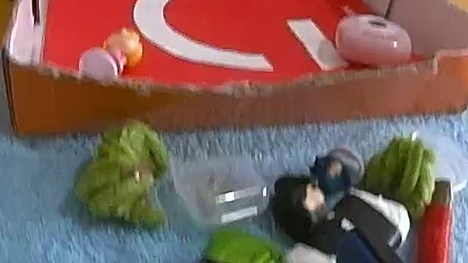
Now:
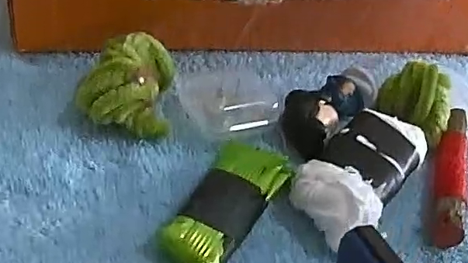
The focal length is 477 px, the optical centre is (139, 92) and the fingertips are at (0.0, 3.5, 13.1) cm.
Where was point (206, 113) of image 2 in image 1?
[199, 200]
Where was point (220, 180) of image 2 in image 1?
out of view
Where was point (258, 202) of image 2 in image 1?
out of view
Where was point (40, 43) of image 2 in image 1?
[39, 127]
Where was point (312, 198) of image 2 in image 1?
out of view
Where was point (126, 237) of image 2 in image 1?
out of view
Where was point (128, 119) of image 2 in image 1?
[125, 212]
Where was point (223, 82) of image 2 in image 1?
[215, 167]
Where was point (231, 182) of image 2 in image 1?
out of view
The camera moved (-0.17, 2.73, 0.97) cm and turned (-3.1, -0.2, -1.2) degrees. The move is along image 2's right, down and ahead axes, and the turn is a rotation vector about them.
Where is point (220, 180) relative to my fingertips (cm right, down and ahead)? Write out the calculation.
In image 1: out of view, so can't triangulate
Depth by eye ≈ 16.0 cm
Right of the camera = (x - centre x) · depth / focal length = (220 - 139) · 16.0 / 477 = 2.7 cm
Down from the camera = (y - centre y) · depth / focal length = (180 - 92) · 16.0 / 477 = 3.0 cm
Offset = (right, down, depth) - fingertips = (2.7, 3.0, 16.0) - (0.0, 3.5, 13.1) = (2.7, -0.5, 2.9) cm
Between the fingers? no
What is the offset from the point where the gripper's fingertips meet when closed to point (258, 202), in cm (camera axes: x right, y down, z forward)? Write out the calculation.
In image 1: out of view, so can't triangulate
Depth by eye ≈ 15.4 cm
Right of the camera ≈ 4.0 cm
Down from the camera ≈ 3.7 cm
Offset = (right, down, depth) - fingertips = (4.0, 3.7, 15.4) - (0.0, 3.5, 13.1) = (4.0, 0.2, 2.3) cm
Between the fingers? no
